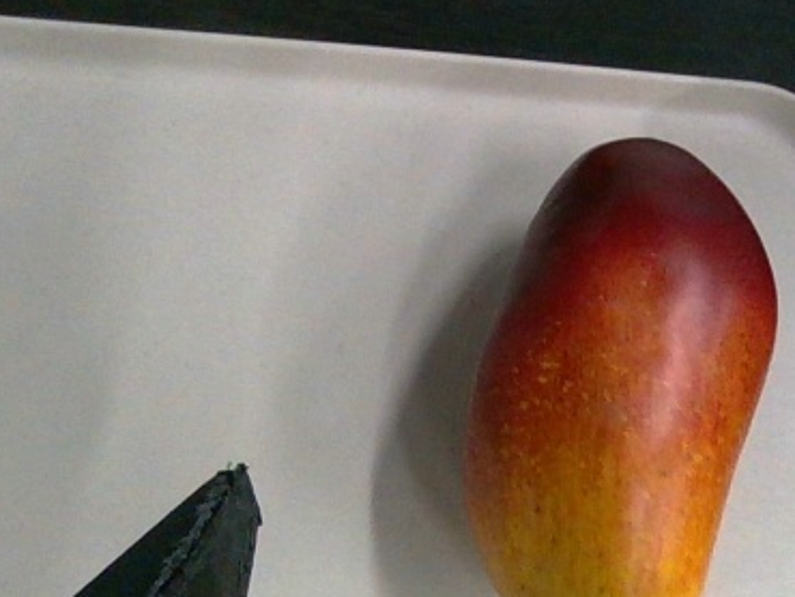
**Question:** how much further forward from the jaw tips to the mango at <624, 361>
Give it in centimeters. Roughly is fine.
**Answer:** 6

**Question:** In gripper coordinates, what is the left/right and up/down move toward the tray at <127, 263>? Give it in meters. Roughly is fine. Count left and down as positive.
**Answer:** 0.11, 0.04

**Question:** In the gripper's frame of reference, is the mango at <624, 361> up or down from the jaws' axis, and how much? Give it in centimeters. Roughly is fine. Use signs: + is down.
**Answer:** 3

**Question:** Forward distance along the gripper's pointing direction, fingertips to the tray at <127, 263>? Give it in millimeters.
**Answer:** 127

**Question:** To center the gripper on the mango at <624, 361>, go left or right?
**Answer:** right

